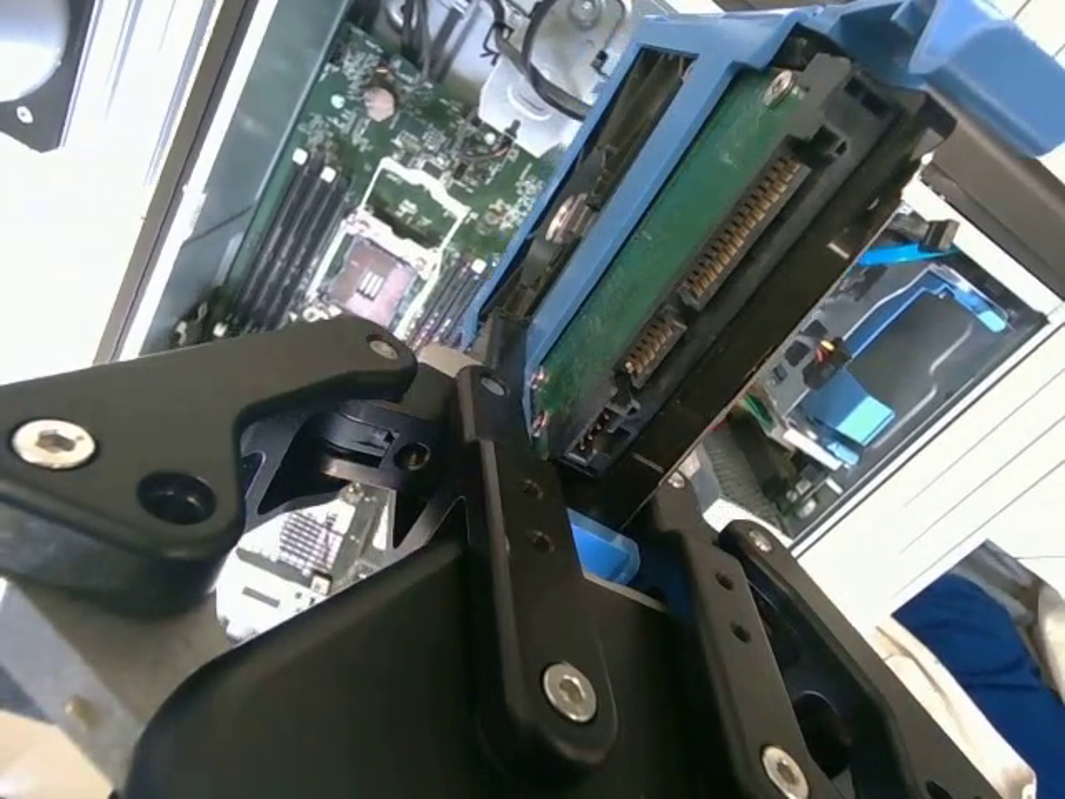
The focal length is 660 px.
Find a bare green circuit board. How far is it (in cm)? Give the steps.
Pixel: (716, 175)
Endpoints: (561, 426), (786, 96)
Size in pixels = √((786 − 561)² + (426 − 96)²) = 399 px
True size ≈ 6.3 cm
Depth = focal length × true size / size in pixels = 660 × 6.3 / 399 = 10.4 cm
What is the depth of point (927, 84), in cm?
8.2
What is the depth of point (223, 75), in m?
0.29
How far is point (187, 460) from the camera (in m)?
0.07
